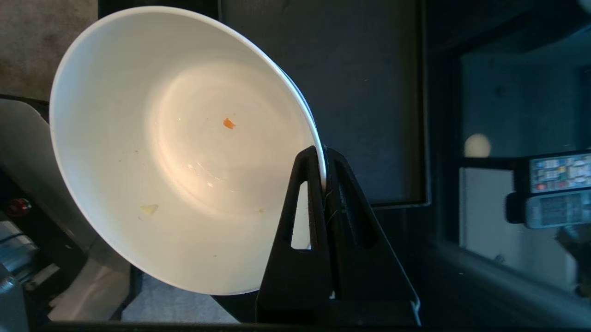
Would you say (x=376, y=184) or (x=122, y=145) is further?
(x=376, y=184)

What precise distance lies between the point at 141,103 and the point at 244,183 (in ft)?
0.23

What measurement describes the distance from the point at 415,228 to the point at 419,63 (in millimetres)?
211

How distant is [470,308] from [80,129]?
479mm

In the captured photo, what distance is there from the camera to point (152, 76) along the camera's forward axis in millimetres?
148

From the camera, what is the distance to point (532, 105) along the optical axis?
405 millimetres

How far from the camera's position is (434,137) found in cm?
38.2

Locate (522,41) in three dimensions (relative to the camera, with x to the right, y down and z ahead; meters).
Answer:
(0.314, -0.174, 0.401)

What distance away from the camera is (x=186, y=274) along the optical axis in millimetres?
152

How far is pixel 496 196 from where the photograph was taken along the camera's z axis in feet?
1.31

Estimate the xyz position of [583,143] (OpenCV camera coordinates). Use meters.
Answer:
(0.415, -0.036, 0.419)

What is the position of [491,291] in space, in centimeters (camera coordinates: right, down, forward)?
(27.3, 17.1, 40.6)

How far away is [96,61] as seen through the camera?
0.410ft

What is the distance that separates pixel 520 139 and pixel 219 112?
1.403ft

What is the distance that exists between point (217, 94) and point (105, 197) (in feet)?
0.26

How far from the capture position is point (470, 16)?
0.39 meters

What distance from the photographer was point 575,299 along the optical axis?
430 millimetres

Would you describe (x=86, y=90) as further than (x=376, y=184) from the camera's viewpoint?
No

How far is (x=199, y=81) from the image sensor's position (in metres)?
0.16

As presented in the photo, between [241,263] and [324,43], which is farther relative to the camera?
[324,43]

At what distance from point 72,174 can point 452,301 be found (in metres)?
0.45
